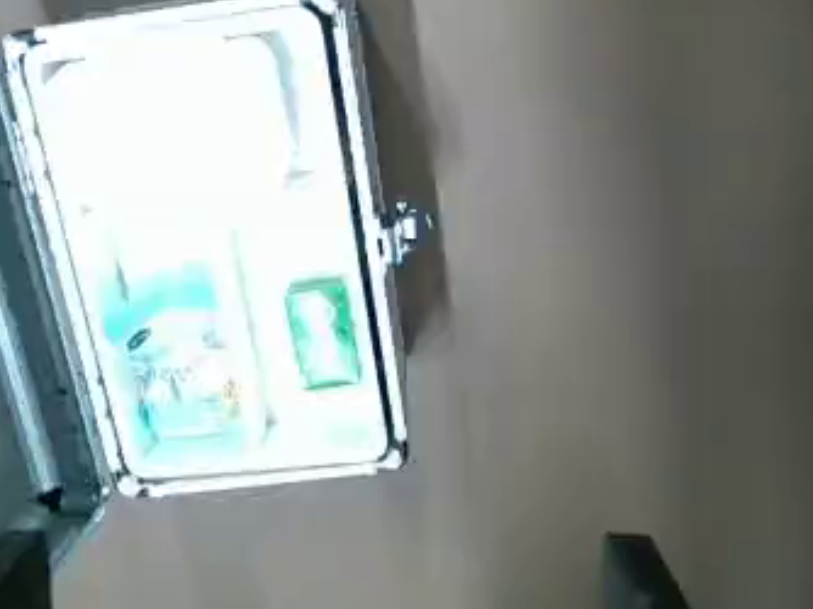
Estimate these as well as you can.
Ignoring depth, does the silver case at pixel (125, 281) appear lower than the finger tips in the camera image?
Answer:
no
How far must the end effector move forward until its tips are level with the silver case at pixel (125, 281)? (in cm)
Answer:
35.0
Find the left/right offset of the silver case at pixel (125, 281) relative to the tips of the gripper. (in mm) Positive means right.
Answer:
-135
